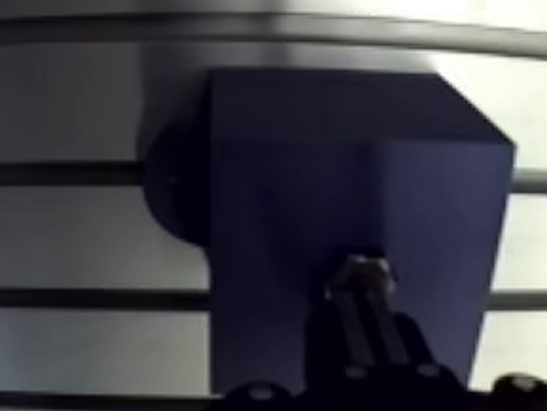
Question: Any idea how far the spot at pixel (53, 404) is from the bolt at pixel (360, 281)? Reply in plain English.
Answer: The real-world distance between the spot at pixel (53, 404) and the bolt at pixel (360, 281) is approximately 16.6 cm.

Question: Is the spot at pixel (17, 239) in front of the bolt at pixel (360, 281), as seen from the camera? Return a boolean.
Answer: false

Question: Identify whichever of the spot at pixel (517, 112) and the spot at pixel (440, 177) lies farther from the camera. Reply in plain English.
Answer: Of the spot at pixel (517, 112) and the spot at pixel (440, 177), the more distant from the viewpoint is the spot at pixel (517, 112).

Question: camera to the spot at pixel (211, 46) distance pls
Reply in plain English.
Answer: The scene depth at the spot at pixel (211, 46) is 22.6 cm.

